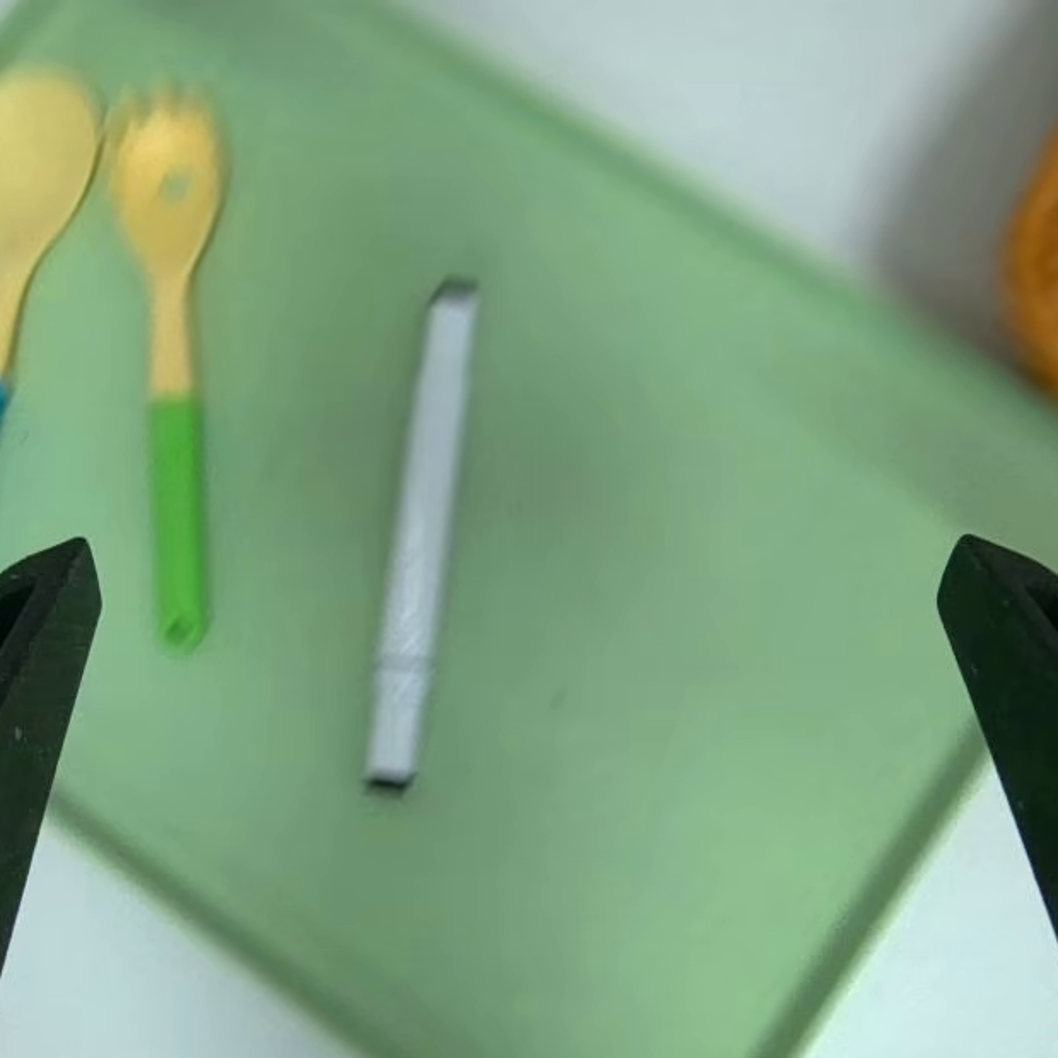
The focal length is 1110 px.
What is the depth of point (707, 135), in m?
0.357
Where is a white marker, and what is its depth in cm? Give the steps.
Pixel: (446, 369)
Opposite edges: (386, 786), (458, 279)
Apparent size = √((458 − 386)² + (786 − 279)²) = 512 px
Actual size ≈ 15.4 cm
Distance = focal length × actual size ÷ apparent size = 1110 × 15.4 ÷ 512 = 33.4 cm
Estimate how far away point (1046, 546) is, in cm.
32.8
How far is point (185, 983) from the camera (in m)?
0.322
